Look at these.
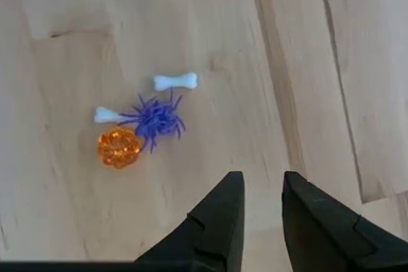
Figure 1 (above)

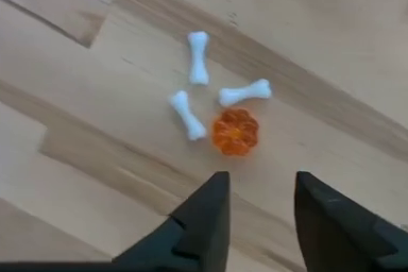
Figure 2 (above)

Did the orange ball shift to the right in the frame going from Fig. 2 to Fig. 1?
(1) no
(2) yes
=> 1
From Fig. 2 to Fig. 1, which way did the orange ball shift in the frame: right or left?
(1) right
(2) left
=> 2
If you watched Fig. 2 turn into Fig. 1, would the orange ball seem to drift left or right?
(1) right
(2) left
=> 2
